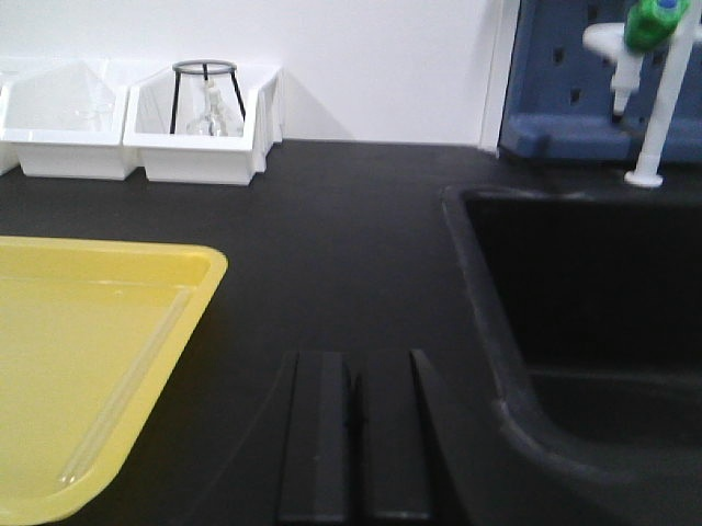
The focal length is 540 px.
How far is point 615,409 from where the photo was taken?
688 mm

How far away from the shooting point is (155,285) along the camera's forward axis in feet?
1.515

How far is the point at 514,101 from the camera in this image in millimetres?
795

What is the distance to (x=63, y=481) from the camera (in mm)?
292

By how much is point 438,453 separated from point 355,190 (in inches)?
23.69

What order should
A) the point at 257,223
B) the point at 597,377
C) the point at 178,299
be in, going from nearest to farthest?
the point at 178,299 → the point at 257,223 → the point at 597,377

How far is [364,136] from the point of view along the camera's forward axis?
861 millimetres

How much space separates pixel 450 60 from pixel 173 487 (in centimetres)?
69.2

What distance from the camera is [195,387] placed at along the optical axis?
35.8 centimetres

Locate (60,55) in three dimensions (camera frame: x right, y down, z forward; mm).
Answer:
(-435, -289, 830)

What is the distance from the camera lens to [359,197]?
65.5 centimetres

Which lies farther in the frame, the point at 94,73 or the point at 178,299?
the point at 94,73

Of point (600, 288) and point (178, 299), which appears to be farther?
point (600, 288)

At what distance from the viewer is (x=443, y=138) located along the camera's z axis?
2.803ft

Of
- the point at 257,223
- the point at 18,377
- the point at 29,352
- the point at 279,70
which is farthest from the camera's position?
the point at 279,70

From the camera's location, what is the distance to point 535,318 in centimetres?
73.3

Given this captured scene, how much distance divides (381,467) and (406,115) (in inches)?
31.45

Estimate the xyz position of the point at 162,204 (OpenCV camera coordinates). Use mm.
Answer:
(-214, -47, 627)

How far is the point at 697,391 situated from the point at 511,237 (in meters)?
0.318

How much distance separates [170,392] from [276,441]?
29.3 cm

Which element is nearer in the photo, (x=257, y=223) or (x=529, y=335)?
(x=257, y=223)

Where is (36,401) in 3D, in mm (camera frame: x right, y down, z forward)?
(-196, 98, 345)

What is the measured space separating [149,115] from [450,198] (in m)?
0.388
